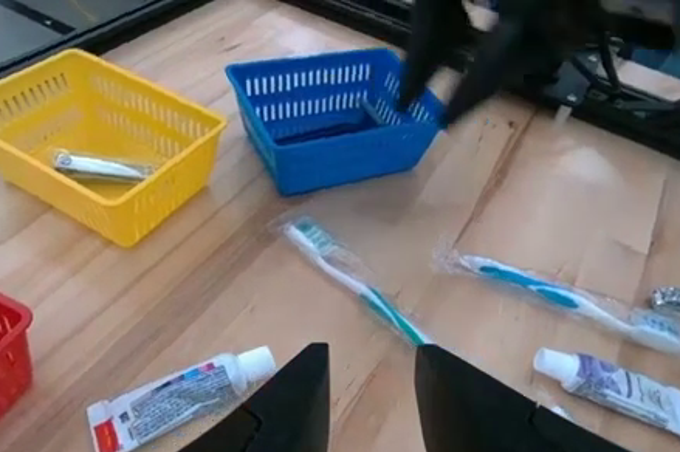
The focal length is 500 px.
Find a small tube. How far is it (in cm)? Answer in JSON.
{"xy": [178, 400], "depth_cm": 26.9}
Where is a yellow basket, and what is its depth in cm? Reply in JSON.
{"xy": [85, 130], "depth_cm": 40.9}
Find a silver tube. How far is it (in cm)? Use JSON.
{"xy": [103, 167], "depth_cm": 37.0}
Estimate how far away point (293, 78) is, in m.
0.426
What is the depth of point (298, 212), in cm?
38.7
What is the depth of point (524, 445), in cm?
6.2
